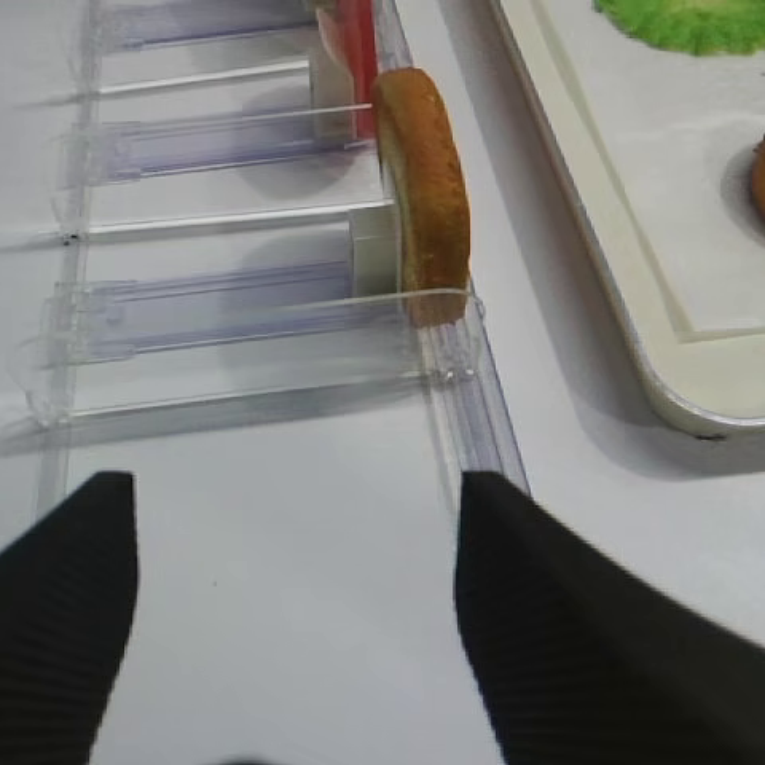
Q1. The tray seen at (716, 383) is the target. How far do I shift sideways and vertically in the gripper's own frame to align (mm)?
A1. Shift 167 millimeters to the right and 57 millimeters down.

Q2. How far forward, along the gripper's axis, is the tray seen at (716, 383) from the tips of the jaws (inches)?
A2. Around 7.1 inches forward.

